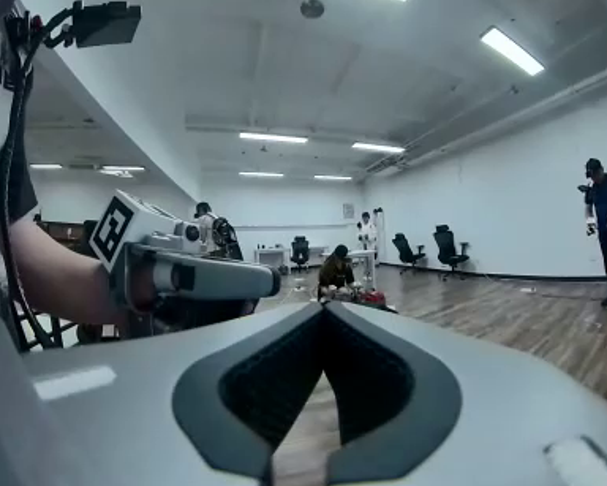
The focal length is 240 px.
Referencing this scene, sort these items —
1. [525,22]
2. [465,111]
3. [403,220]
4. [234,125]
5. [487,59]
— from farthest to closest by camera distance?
[403,220] > [234,125] > [465,111] > [487,59] > [525,22]

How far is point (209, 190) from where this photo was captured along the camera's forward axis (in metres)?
6.297

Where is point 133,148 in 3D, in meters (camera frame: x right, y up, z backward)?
(-2.171, 1.084, -2.569)

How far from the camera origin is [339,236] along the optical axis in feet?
22.441

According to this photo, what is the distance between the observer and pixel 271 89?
11.813 ft

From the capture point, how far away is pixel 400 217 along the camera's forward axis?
247.60 inches

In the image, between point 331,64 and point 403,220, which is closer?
point 331,64

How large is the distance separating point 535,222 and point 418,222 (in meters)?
2.885

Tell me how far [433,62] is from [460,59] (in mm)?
441

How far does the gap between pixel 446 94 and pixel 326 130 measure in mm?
2692

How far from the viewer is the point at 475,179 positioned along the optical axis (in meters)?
3.870

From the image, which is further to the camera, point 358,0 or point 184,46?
point 184,46

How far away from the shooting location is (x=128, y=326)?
9.05 inches

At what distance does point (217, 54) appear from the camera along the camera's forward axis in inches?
107.72

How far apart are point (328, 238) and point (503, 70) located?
18.610 feet

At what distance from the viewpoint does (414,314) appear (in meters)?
2.944

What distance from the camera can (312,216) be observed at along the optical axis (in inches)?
265.64

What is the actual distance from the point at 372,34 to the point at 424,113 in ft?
8.089

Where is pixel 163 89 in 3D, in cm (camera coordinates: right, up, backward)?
(-221.0, 220.8, -294.8)

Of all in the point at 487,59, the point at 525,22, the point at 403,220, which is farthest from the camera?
the point at 403,220

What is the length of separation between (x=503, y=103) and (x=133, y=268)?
4833mm

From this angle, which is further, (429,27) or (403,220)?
(403,220)

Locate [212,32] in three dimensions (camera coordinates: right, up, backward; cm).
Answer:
(-128.2, 265.1, -232.1)
